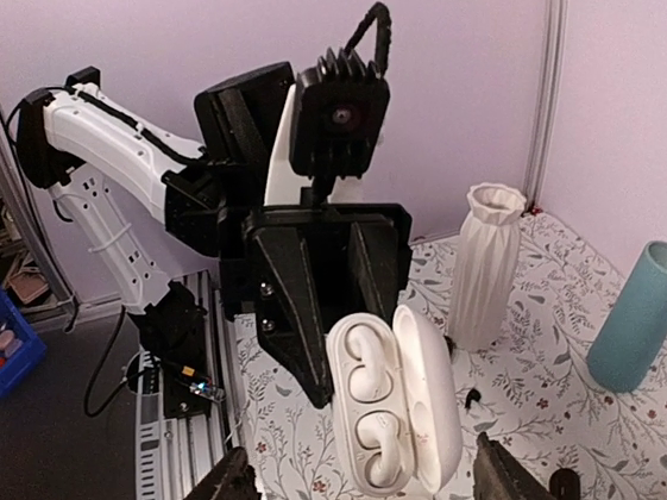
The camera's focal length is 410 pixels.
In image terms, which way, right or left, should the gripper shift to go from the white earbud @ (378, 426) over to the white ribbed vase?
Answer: Right
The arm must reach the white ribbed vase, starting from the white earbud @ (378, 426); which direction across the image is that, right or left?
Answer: Right
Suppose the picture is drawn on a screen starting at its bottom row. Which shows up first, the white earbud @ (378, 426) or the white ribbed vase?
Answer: The white earbud
